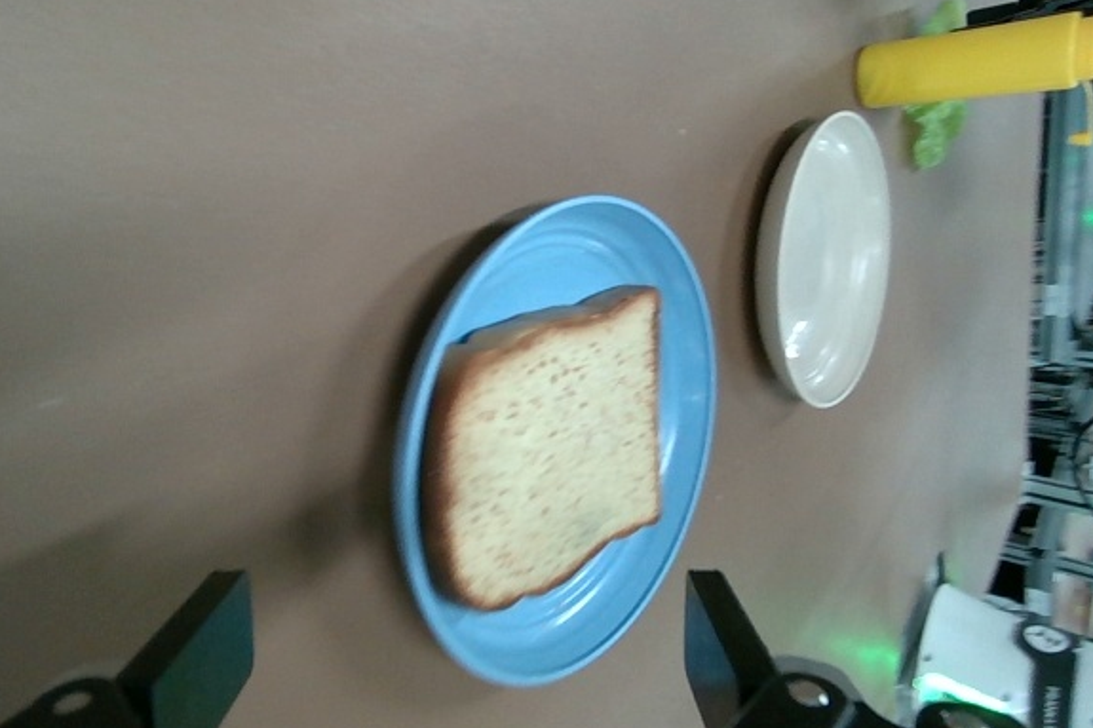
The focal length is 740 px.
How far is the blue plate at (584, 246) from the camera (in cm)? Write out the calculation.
True size ≈ 19.5 cm
Edges: (508, 683), (599, 197)
Apparent size = √((599 − 508)² + (683 − 197)²) = 494 px
Distance from the camera = focal length × true size ÷ apparent size = 740 × 19.5 ÷ 494 = 29.2 cm
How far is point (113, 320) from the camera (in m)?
0.19
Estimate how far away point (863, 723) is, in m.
0.10
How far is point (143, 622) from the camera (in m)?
0.20
